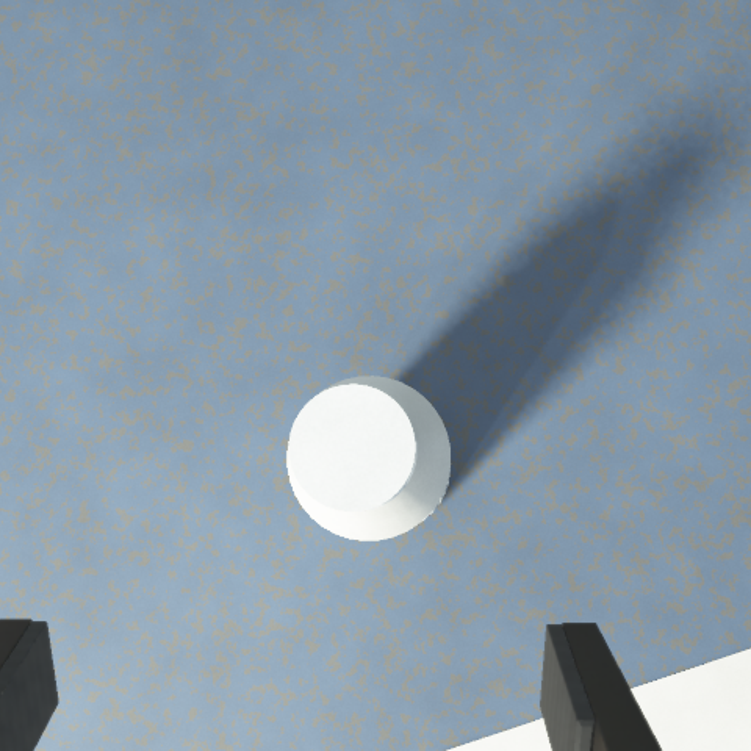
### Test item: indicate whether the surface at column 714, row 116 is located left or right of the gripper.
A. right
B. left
A

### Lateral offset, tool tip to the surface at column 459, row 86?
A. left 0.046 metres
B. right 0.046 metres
B

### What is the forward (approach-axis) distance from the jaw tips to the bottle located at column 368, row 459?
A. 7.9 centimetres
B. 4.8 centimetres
A

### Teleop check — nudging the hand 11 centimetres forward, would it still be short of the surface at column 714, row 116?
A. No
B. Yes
B

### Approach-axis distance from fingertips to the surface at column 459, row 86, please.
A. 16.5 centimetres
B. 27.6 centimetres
B

